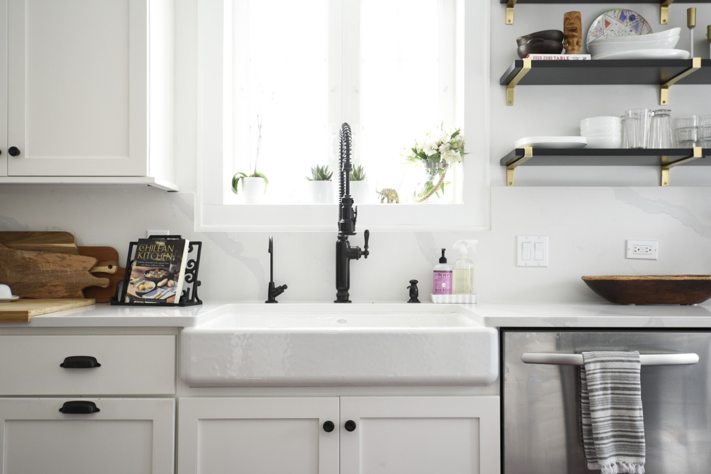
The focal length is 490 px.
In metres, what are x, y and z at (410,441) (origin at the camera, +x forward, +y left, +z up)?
(1.36, -0.15, -0.57)

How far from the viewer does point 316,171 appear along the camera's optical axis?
6.77 ft

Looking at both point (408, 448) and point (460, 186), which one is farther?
point (460, 186)

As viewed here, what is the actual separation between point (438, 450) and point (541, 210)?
105cm

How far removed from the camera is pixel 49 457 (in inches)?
53.8

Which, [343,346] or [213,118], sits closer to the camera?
[343,346]

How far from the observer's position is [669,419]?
1.37 meters

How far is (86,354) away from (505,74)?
1731 mm

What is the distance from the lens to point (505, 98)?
1.99 metres

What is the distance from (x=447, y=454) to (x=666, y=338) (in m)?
0.71

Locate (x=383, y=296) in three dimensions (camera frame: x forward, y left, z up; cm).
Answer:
(195, -11, -24)

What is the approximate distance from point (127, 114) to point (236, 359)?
3.07 feet

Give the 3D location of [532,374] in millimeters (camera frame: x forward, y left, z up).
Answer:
(1383, -505, -390)

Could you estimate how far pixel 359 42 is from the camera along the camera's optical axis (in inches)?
82.2

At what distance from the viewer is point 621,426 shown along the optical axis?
1329 millimetres

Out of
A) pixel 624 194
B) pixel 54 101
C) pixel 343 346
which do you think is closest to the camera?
pixel 343 346

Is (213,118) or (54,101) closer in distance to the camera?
(54,101)

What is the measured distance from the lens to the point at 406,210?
1.98m

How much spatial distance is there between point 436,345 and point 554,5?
1537mm

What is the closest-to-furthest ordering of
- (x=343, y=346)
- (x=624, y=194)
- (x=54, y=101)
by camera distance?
(x=343, y=346) → (x=54, y=101) → (x=624, y=194)

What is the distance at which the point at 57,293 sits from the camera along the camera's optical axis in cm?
184

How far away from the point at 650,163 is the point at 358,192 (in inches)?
45.6

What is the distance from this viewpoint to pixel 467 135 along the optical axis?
198cm
